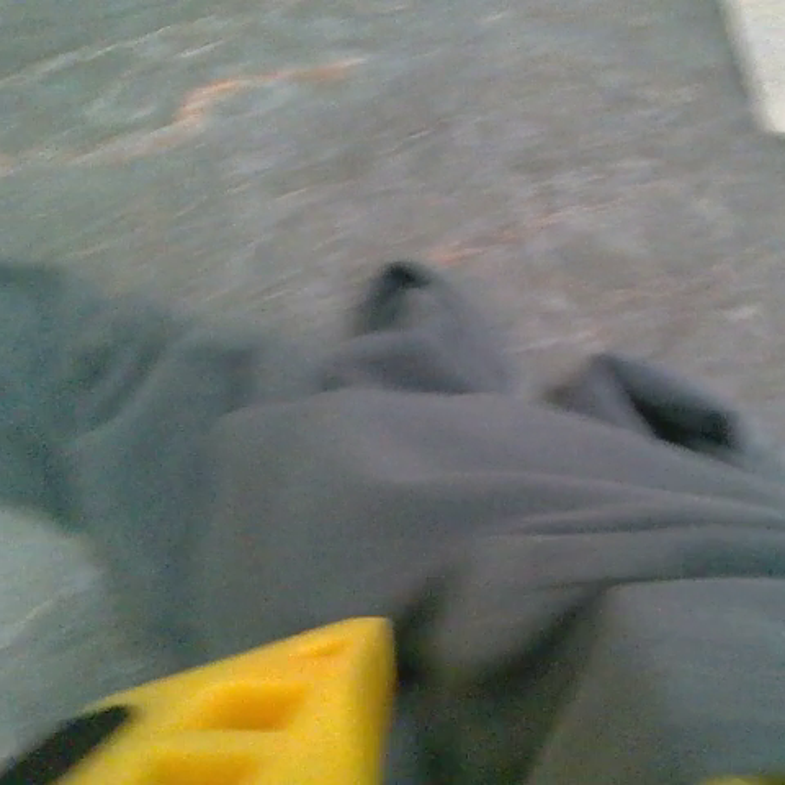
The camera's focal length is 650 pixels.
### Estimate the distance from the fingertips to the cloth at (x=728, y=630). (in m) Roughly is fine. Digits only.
0.03

